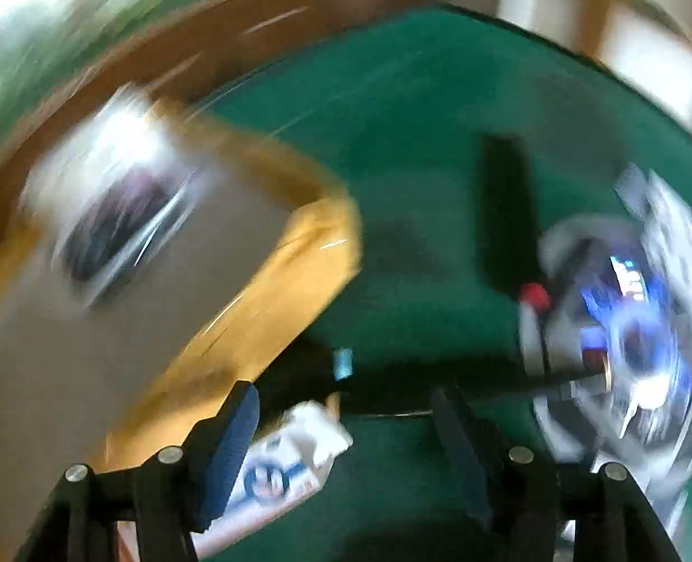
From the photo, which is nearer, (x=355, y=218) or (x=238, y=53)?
(x=355, y=218)

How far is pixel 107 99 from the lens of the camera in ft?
2.068

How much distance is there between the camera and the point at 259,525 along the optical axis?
0.135m

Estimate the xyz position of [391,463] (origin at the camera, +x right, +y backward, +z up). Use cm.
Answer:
(2.2, -14.8, -8.7)

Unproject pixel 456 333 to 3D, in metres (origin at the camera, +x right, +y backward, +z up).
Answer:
(0.060, -0.178, -0.028)

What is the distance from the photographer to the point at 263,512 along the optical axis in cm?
13.7

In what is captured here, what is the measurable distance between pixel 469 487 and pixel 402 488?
80mm

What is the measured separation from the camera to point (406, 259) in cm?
20.2

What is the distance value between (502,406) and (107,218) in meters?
0.266

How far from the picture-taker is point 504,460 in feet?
0.245

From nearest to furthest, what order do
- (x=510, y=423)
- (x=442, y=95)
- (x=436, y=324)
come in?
(x=510, y=423) → (x=436, y=324) → (x=442, y=95)

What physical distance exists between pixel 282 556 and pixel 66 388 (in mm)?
167

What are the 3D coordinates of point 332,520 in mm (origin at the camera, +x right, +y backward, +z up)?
(-6, -136, -114)

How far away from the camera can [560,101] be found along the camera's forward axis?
29.1 cm

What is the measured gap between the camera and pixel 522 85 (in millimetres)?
303

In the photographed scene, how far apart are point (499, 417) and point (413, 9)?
597 millimetres

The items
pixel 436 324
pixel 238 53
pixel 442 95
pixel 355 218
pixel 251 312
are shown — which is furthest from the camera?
pixel 238 53

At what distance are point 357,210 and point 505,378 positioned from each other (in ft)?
0.450

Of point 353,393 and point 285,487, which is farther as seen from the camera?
point 353,393

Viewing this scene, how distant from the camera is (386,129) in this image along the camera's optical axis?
26.3 cm

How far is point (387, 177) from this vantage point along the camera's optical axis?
236mm

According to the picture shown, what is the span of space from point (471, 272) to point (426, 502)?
0.428 ft
